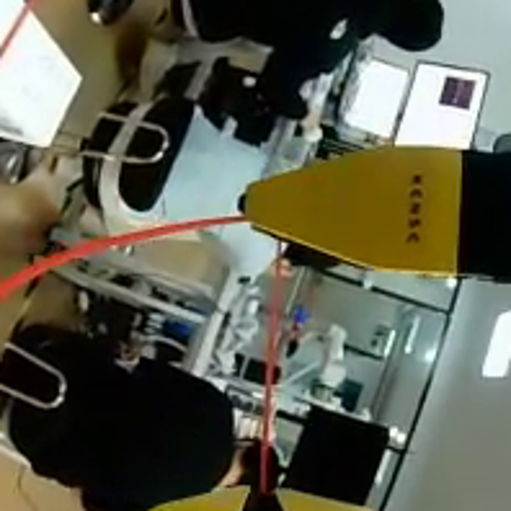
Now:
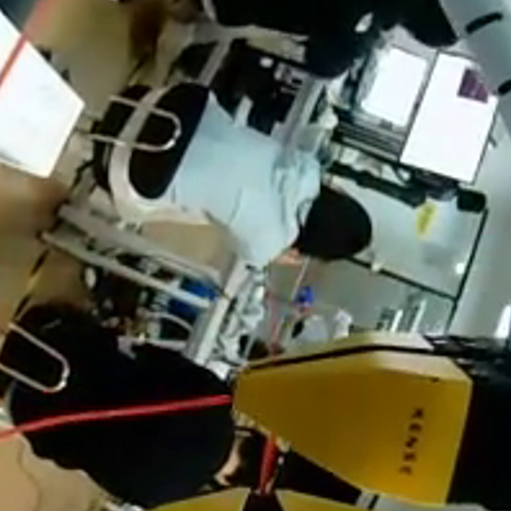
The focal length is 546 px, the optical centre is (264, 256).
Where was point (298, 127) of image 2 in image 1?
[283, 140]
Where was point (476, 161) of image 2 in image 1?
hidden
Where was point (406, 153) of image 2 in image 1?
hidden
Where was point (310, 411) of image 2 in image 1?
[319, 198]
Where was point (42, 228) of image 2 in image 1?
[34, 251]
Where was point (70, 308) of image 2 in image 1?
[65, 331]
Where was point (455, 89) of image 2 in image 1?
[436, 98]
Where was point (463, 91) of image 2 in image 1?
[444, 100]
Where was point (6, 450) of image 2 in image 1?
[6, 475]
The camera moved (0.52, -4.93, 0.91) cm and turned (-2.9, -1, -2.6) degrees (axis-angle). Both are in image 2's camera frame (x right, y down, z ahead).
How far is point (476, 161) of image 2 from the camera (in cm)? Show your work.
Match in image 1: hidden, so can't triangulate
Depth by eye ≈ 218.2 cm
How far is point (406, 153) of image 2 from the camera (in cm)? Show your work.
Match in image 1: hidden, so can't triangulate
Depth by eye ≈ 231.2 cm
